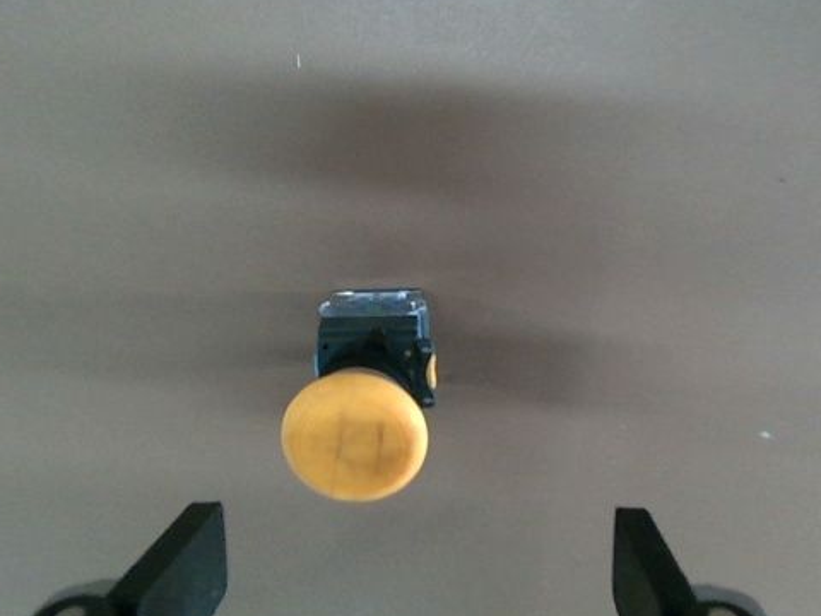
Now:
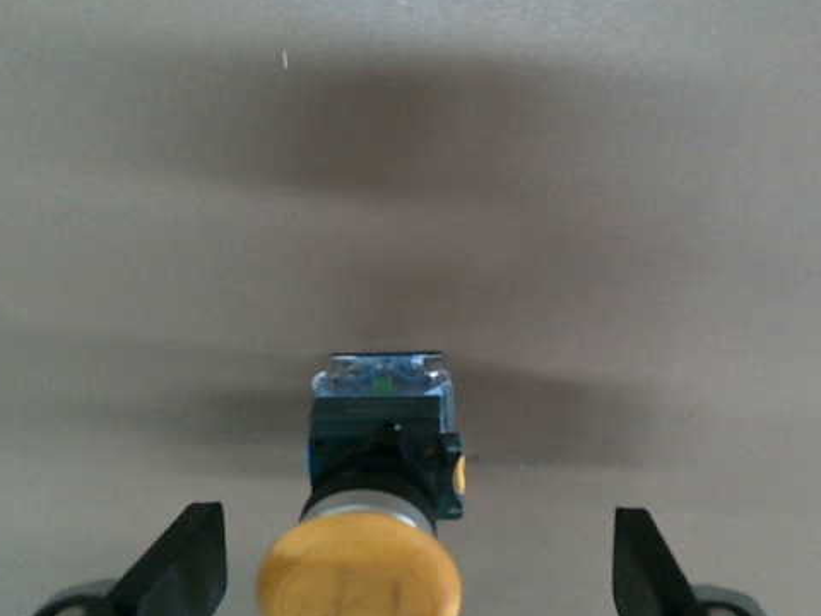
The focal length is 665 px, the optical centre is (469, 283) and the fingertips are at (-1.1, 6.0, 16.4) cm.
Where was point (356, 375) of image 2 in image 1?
[353, 304]
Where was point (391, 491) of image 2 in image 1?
[378, 368]
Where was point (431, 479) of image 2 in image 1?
[410, 374]
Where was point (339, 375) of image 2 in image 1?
[340, 304]
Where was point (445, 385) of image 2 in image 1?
[422, 310]
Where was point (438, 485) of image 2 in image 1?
[416, 379]
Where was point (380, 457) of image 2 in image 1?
[371, 351]
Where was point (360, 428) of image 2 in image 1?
[355, 336]
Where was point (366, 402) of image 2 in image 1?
[361, 320]
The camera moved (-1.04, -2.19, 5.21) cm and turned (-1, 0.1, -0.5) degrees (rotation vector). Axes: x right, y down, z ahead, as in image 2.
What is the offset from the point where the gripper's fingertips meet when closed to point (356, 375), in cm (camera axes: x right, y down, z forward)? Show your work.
Match in image 1: (353, 304)
Lens distortion: small
With the camera's turn undone = (353, 304) rotated by (1, -0.1, 0.5) degrees = (352, 291)
Parallax in y = 291 − 375 = -84 px
Pixels from centre = 291 − 283 = 8 px
Depth = (focal length × move down − pixels from centre × move ahead) / parallax = (665 × (-2.19) − 8 × 5.21) / (-84) = (-1456.35 − 41.68) / (-84) = -1498.03 / (-84) = 17.8 cm
Right of the camera = (x − centre x) × depth / focal length = (356 − 469) × 17.8 / 665 = -3.0 cm
Down from the camera = (y − centre y) × depth / focal length = (375 − 283) × 17.8 / 665 = 2.5 cm
From the fingertips = (right, down, depth) − fingertips = (-3.0, 2.5, 17.8) − (-1.1, 6.0, 16.4) = (-1.9, -3.5, 1.4) cm
Would the fingertips close on that exact spot? no
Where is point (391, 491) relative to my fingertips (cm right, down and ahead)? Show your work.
Match in image 1: (378, 368)
Lens distortion: small
With the camera's turn undone = (378, 368) rotated by (1, -0.1, 0.5) degrees = (376, 355)
Parallax in y = 355 − 491 = -136 px
Pixels from centre = 355 − 283 = 72 px
Depth = (focal length × move down − pixels from centre × move ahead) / parallax = (665 × (-2.19) − 72 × 5.21) / (-136) = (-1456.35 − 375.12) / (-136) = -1831.47 / (-136) = 13.5 cm
Right of the camera = (x − centre x) × depth / focal length = (391 − 469) × 13.5 / 665 = -1.6 cm
Down from the camera = (y − centre y) × depth / focal length = (491 − 283) × 13.5 / 665 = 4.2 cm
From the fingertips = (right, down, depth) − fingertips = (-1.6, 4.2, 13.5) − (-1.1, 6.0, 16.4) = (-0.5, -1.8, -2.9) cm
Would the fingertips close on that exact spot? no
